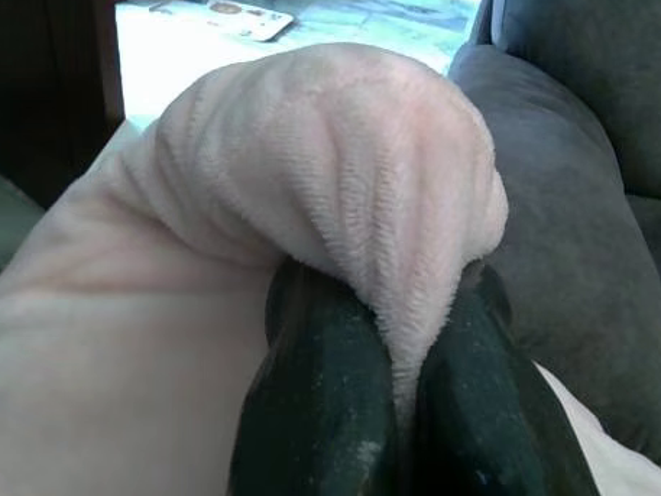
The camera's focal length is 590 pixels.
1. How far away from the viewer does pixel (446, 269) sit, in cm? No need to be exact.
7
2. Along the viewing direction, how far away is pixel (303, 278), in cm? No need to be exact.
7
3. How far are pixel (446, 84) and pixel (446, 269) from each other, in cm? No need to be exact.
3
